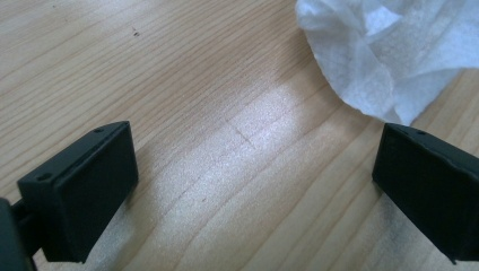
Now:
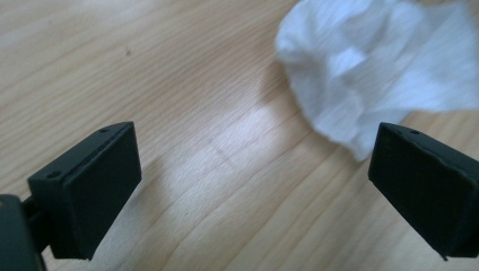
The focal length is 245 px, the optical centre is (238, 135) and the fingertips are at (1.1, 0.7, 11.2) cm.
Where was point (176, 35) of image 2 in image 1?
[186, 14]
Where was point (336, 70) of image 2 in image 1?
[367, 32]
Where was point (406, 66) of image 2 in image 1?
[448, 24]
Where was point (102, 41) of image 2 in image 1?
[109, 23]
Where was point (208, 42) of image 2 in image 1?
[220, 20]
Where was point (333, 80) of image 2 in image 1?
[365, 45]
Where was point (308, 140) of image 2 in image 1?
[336, 117]
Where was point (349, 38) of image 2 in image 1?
[379, 1]
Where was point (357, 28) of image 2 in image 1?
out of view
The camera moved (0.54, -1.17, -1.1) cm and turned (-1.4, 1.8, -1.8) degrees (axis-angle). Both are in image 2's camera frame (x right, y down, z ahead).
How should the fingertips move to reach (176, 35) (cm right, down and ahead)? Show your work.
Same point in image 1: (186, 14)
Lens distortion: small
Corrected for the turn = (186, 14) rotated by (1.4, -1.8, 1.8) degrees = (181, 4)
Parallax in y = 4 - 35 = -31 px
Pixels from centre = 4 - 135 = -131 px
Depth = (focal length * move down - pixels from centre * move ahead) / parallax = (245 * (-1.17) - (-131) * (-1.1)) / (-31) = (-286.65 - 144.1) / (-31) = -430.75 / (-31) = 13.9 cm
Right of the camera = (x - centre x) * depth / focal length = (176 - 238) * 13.9 / 245 = -3.5 cm
Down from the camera = (y - centre y) * depth / focal length = (35 - 135) * 13.9 / 245 = -5.7 cm
From the fingertips = (right, down, depth) - fingertips = (-3.5, -5.7, 13.9) - (1.1, 0.7, 11.2) = (-4.6, -6.4, 2.7) cm
Would the fingertips close on that exact spot? no
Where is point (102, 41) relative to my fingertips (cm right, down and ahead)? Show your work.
Same point in image 1: (109, 23)
Lens distortion: small
Corrected for the turn = (109, 23) rotated by (1.4, -1.8, 1.8) degrees = (101, 9)
Parallax in y = 9 - 41 = -32 px
Pixels from centre = 9 - 135 = -126 px
Depth = (focal length * move down - pixels from centre * move ahead) / parallax = (245 * (-1.17) - (-126) * (-1.1)) / (-32) = (-286.65 - 138.6) / (-32) = -425.25 / (-32) = 13.3 cm
Right of the camera = (x - centre x) * depth / focal length = (102 - 238) * 13.3 / 245 = -7.4 cm
Down from the camera = (y - centre y) * depth / focal length = (41 - 135) * 13.3 / 245 = -5.1 cm
From the fingertips = (right, down, depth) - fingertips = (-7.4, -5.1, 13.3) - (1.1, 0.7, 11.2) = (-8.5, -5.8, 2.1) cm
Would the fingertips close on that exact spot? no
